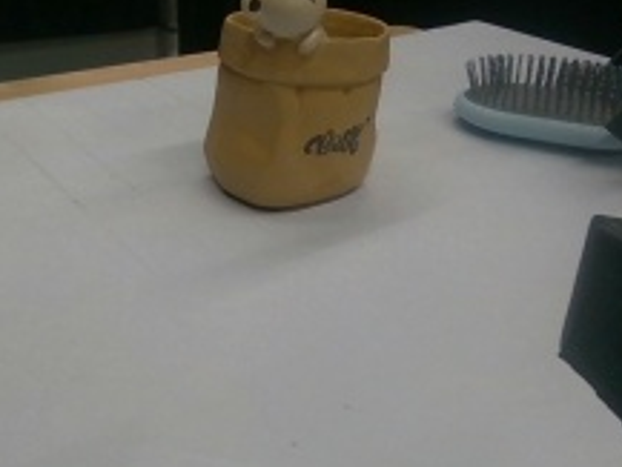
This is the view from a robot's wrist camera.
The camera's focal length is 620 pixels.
Guess how far the hairbrush near <557, 104> is from the lens. Use m.

0.420

delta depth the spot at pixel <173, 465> vs the spot at pixel <594, 356> in m?

0.075

Distance of the tan sack-shaped pot near <293, 110> from camera < 0.39 m?

yep

The spot at pixel <308, 313> is further than the spot at pixel <21, 339> by how much in m?

0.032

dist the spot at pixel <285, 10> to the tan sack-shaped pot near <293, 110> in m?

0.042

